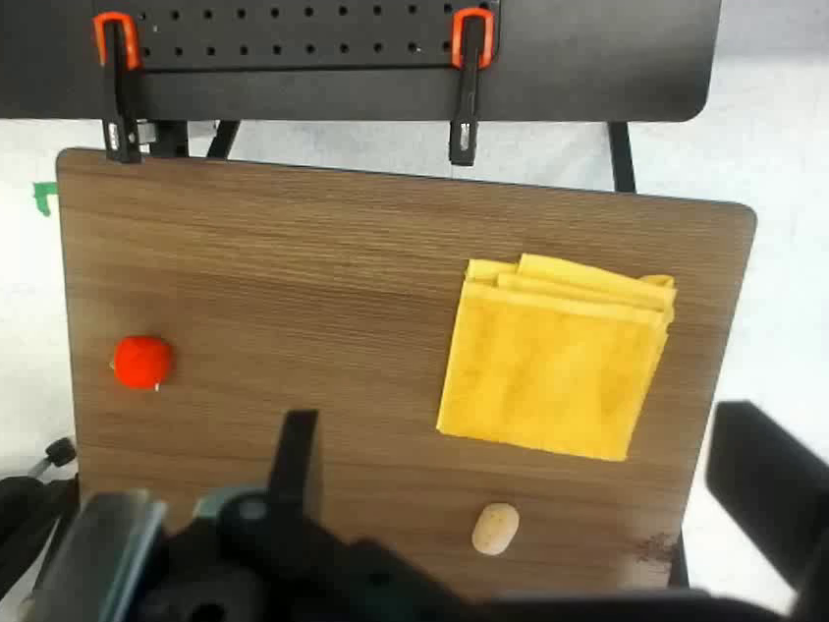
1. Give the depth of the yellow towel relative to the camera. Reply in plain English.
Measured from the camera, the yellow towel is 26.7 inches away.
2. Planning a pinch grasp: is the yellow towel narrower than the 10 inches finger gap? (Y/N)
Y.
3. How wide is the red ball where the fingers would close on it? Reply in plain English.
The span of the red ball from edge to edge is 2.3 inches.
